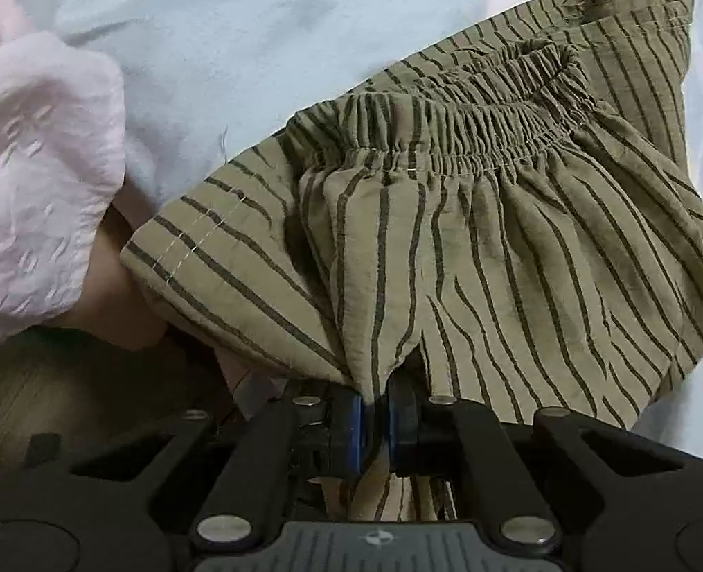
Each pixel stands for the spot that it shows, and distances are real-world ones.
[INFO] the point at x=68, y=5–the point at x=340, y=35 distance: 0.114 m
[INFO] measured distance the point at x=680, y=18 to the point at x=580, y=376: 0.237 m
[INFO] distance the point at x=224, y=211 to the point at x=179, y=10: 0.094 m
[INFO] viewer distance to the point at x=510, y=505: 0.064 m
